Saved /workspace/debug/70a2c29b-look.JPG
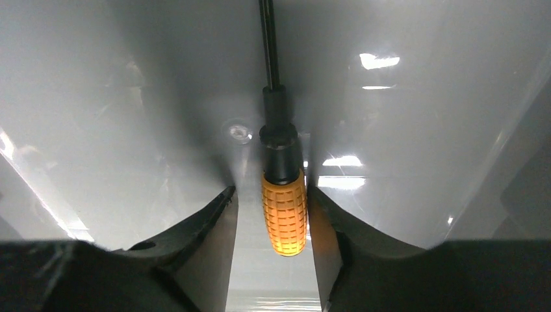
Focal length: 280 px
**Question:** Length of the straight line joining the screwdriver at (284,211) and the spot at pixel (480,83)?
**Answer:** 99 millimeters.

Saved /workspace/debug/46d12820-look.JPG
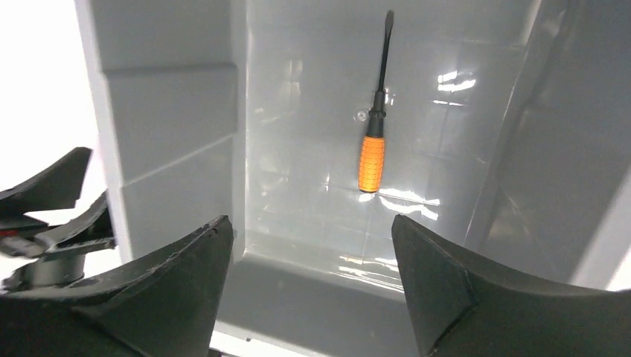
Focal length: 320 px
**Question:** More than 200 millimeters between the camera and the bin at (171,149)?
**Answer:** Yes.

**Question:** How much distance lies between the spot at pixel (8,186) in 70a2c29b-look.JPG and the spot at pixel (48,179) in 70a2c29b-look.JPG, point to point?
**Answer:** 17 millimeters.

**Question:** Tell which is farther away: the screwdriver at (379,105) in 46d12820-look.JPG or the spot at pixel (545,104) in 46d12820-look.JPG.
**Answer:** The screwdriver at (379,105) in 46d12820-look.JPG.

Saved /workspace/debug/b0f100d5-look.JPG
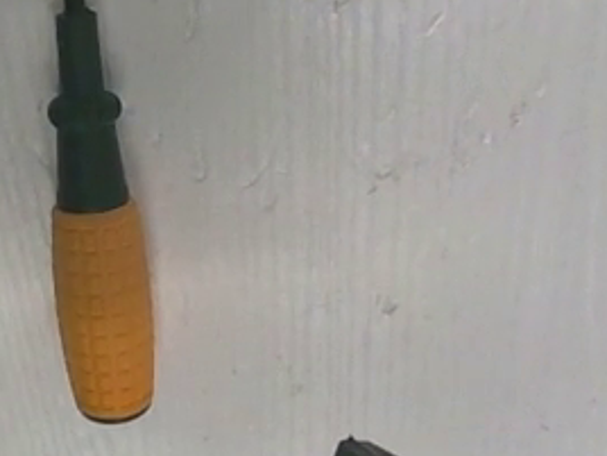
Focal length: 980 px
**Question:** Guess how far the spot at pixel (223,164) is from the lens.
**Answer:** 229 millimeters.

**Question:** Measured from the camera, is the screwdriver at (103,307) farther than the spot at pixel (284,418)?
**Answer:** No.

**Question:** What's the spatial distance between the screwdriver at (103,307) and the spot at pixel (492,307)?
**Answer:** 98 millimeters.

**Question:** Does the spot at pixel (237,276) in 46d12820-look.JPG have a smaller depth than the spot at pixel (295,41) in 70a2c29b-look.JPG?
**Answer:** No.

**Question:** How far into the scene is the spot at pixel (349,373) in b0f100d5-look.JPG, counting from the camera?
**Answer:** 260 millimeters.

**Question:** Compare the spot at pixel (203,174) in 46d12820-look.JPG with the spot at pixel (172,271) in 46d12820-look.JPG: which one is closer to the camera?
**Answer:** The spot at pixel (172,271) in 46d12820-look.JPG.

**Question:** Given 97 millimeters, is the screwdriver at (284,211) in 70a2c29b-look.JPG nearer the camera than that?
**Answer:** No.

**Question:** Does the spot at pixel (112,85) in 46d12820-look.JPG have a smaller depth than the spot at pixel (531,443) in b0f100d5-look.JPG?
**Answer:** Yes.

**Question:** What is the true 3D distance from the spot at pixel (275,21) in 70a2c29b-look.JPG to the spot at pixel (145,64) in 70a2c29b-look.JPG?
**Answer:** 54 millimeters.

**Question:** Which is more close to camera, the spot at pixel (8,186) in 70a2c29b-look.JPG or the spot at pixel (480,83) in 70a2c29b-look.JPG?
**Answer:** The spot at pixel (480,83) in 70a2c29b-look.JPG.

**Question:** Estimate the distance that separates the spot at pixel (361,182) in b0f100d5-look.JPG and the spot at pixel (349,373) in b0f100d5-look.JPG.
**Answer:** 53 millimeters.

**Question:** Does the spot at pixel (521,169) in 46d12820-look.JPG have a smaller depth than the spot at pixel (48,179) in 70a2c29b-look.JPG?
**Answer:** No.

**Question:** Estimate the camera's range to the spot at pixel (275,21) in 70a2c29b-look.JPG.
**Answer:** 99 millimeters.

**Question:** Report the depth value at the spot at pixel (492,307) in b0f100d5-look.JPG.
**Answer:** 257 millimeters.

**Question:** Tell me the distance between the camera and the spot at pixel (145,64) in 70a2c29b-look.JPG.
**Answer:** 111 millimeters.

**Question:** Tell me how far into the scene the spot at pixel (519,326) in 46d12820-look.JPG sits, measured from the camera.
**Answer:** 57 millimeters.

